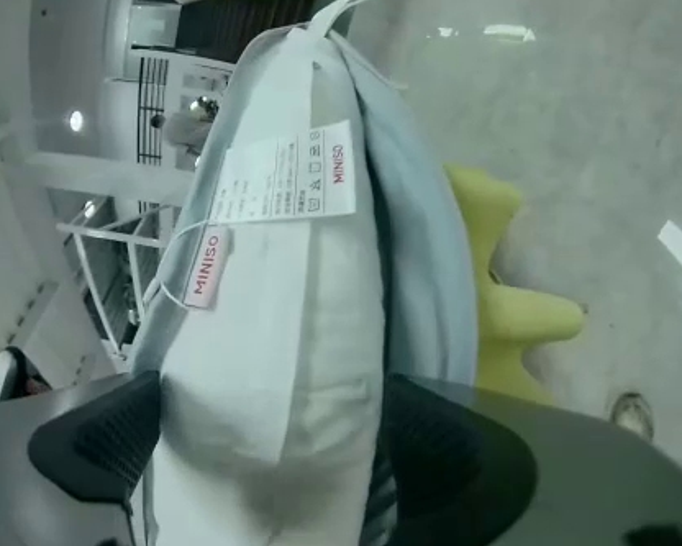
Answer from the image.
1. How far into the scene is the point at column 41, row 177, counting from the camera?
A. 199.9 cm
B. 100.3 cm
B
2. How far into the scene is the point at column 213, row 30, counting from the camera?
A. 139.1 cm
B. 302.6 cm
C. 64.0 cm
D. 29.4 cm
B
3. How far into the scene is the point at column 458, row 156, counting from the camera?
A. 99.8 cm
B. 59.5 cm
A
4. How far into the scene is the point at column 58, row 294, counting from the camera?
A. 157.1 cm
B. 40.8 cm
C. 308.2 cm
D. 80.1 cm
A
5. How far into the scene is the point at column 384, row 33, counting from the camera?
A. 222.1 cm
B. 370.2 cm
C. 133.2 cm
C
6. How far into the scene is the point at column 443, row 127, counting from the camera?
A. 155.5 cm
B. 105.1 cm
B
